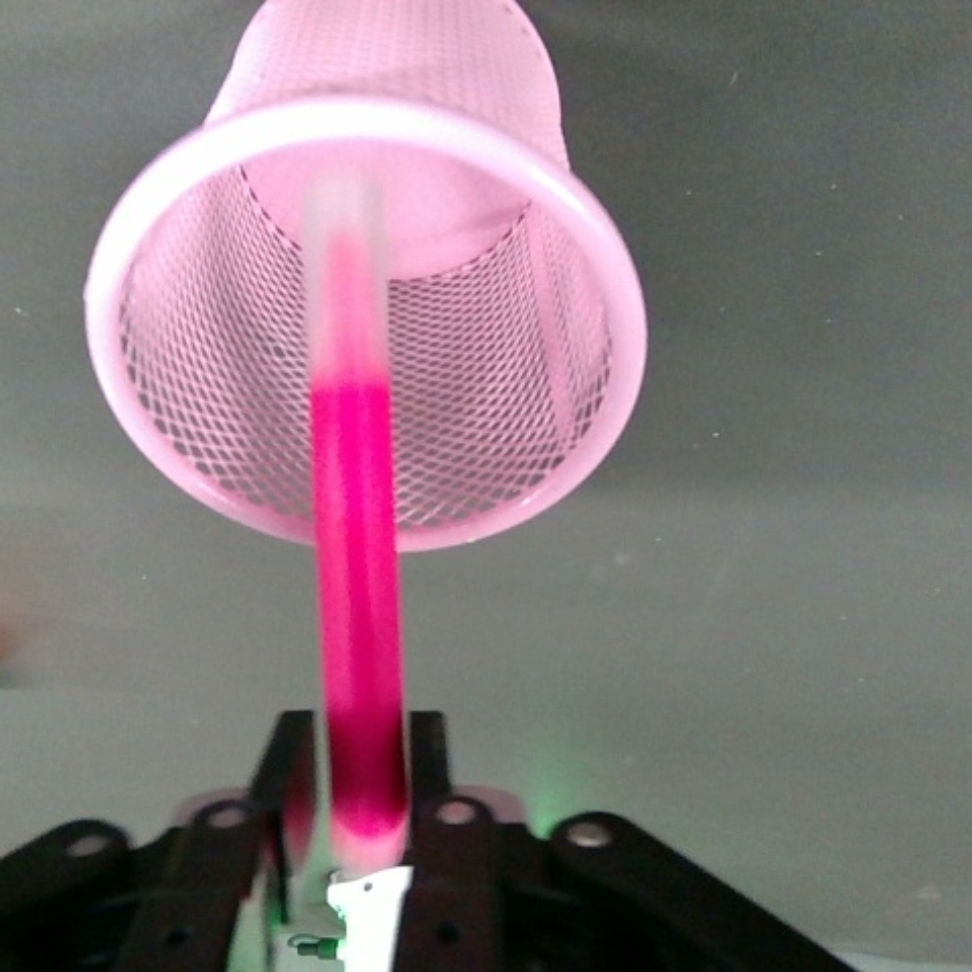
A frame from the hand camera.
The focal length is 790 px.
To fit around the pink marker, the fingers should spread 0.014 m.
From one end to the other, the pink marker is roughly 0.120 m.
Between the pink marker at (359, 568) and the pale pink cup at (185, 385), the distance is 0.052 m.
